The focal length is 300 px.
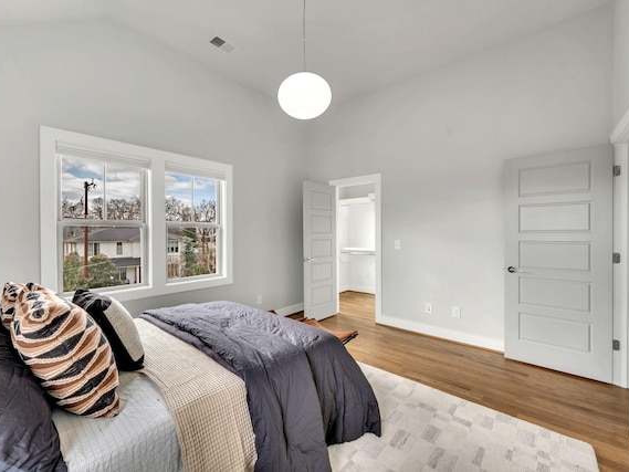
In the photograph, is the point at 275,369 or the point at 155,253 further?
the point at 155,253

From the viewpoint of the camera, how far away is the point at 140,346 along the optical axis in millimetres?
1421

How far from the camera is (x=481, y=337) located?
324 cm

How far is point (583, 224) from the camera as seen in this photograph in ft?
8.62

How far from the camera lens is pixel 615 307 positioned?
2.52 m

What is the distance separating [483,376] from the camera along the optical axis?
262 cm

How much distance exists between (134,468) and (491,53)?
421 cm

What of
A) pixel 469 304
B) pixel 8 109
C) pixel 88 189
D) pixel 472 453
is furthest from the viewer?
pixel 469 304

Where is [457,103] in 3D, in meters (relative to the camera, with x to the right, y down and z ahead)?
(1.59, -1.48, 3.36)

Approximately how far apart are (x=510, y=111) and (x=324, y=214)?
2.42 m

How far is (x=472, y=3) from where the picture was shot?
8.15ft

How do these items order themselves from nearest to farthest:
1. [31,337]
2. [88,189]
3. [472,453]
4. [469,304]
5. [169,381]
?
1. [31,337]
2. [169,381]
3. [472,453]
4. [88,189]
5. [469,304]

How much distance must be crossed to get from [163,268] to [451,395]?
9.50ft

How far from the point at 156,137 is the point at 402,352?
3.39 m

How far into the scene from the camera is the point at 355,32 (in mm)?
2823

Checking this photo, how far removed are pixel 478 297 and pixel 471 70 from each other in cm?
247

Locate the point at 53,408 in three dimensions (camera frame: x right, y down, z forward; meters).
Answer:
(-0.94, 0.62, 1.03)

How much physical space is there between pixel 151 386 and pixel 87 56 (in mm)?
2857

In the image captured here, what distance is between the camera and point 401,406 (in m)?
2.13

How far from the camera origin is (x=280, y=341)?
66.8 inches

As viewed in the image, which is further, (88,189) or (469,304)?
(469,304)

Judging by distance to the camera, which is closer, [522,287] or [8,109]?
[8,109]

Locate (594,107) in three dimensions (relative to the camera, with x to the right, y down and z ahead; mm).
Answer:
(2419, -1112, 2637)
